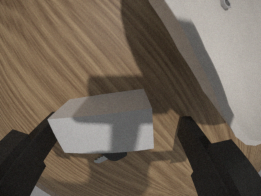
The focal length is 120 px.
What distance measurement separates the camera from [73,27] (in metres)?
0.07

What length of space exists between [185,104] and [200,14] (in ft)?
0.25

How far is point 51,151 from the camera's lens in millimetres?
114

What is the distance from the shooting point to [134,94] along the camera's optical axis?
7.7 centimetres

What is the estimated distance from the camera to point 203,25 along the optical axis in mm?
64

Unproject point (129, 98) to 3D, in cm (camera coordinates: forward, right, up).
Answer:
(7.1, -0.1, -0.1)

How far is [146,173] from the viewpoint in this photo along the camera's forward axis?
126 millimetres

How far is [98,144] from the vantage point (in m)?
0.06

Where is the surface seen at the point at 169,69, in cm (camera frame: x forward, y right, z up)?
(8.2, 2.9, 2.1)

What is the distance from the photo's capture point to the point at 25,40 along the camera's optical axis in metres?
0.07

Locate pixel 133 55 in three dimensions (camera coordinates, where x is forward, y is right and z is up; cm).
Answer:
(7.8, 0.2, 3.0)

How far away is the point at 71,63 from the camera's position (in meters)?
0.08

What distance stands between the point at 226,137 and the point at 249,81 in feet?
0.27

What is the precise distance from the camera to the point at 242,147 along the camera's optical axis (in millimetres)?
128
